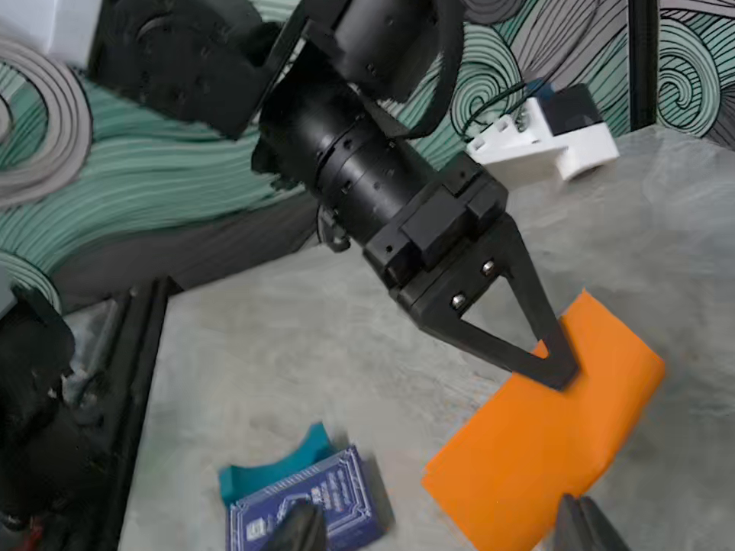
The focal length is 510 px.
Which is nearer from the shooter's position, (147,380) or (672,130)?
(147,380)

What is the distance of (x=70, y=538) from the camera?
1.369 ft

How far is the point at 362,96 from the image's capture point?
0.896ft

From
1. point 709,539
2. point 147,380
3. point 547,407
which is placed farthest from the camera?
point 147,380

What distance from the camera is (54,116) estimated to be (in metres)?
0.614

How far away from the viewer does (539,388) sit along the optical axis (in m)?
0.239

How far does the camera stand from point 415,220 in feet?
0.786

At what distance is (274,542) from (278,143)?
225mm

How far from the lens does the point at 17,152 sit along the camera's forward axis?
0.624 metres

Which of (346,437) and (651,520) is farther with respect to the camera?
(346,437)

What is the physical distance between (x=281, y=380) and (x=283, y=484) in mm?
135

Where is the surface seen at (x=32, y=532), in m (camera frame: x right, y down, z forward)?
(-0.240, 0.173, 0.424)

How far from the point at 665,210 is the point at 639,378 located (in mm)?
382

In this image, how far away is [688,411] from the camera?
1.081ft

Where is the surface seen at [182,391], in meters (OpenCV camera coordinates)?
(-0.177, 0.104, 0.544)

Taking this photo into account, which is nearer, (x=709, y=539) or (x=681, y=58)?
(x=709, y=539)

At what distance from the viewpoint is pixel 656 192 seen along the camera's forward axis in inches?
21.93

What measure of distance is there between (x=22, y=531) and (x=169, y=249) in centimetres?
34.8

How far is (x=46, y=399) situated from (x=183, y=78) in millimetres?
266

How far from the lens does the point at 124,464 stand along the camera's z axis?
0.478 metres

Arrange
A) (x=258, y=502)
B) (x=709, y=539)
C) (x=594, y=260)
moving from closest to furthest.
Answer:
(x=709, y=539), (x=258, y=502), (x=594, y=260)

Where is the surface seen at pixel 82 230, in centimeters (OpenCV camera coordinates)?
(-34.0, -5.5, 67.5)

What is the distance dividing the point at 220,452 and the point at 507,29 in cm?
59.0
